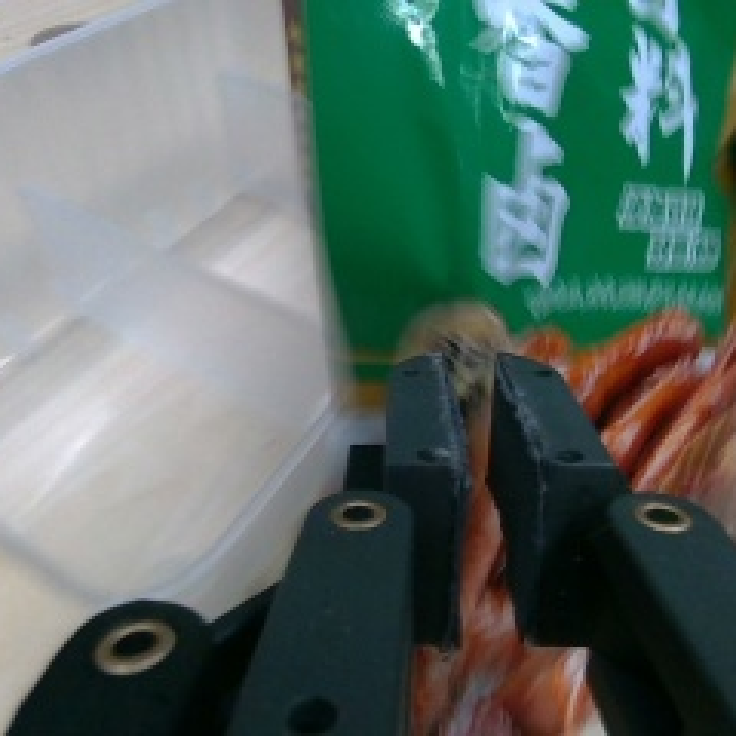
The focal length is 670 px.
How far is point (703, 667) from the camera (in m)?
0.050
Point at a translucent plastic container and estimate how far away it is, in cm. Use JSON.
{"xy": [44, 326], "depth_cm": 25.3}
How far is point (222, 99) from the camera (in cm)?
28.7
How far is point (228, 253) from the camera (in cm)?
29.4
